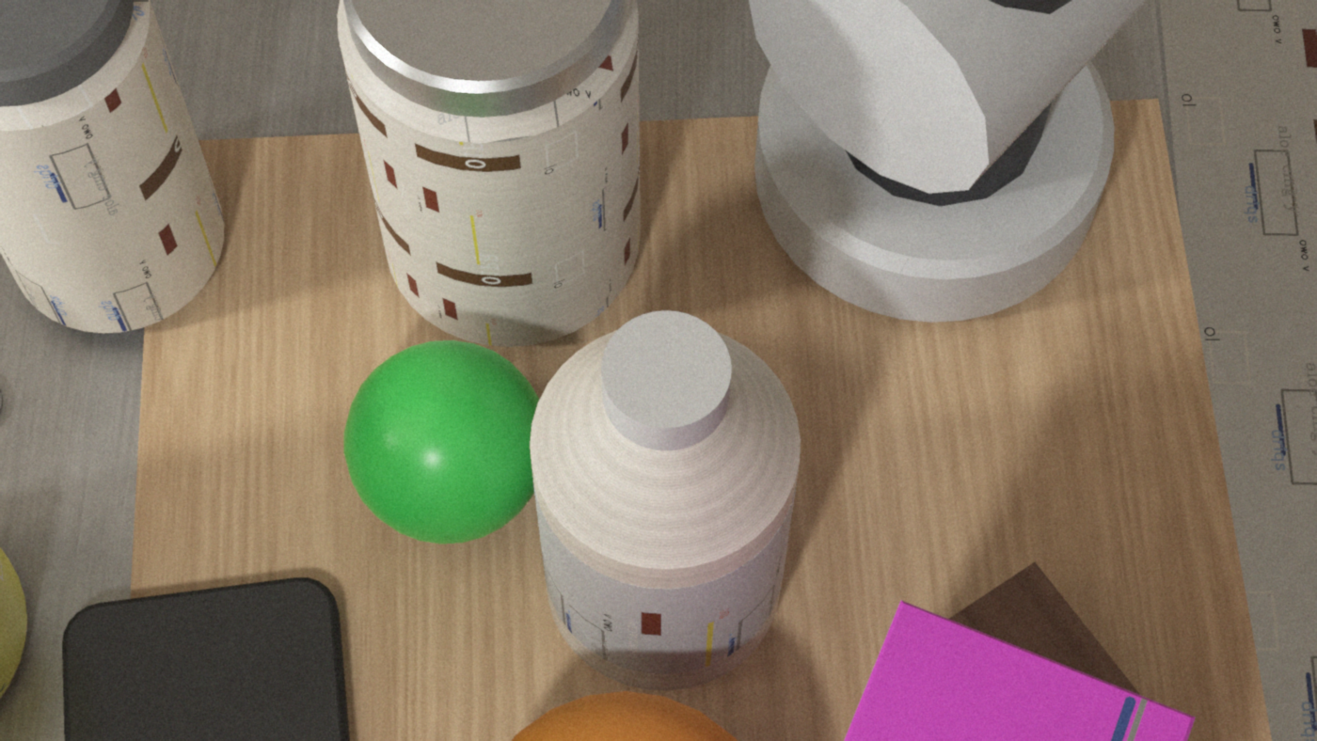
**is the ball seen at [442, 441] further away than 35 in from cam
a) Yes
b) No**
b)

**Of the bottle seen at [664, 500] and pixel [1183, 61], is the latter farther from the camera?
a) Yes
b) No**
a)

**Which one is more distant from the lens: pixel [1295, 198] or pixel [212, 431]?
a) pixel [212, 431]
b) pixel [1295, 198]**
b)

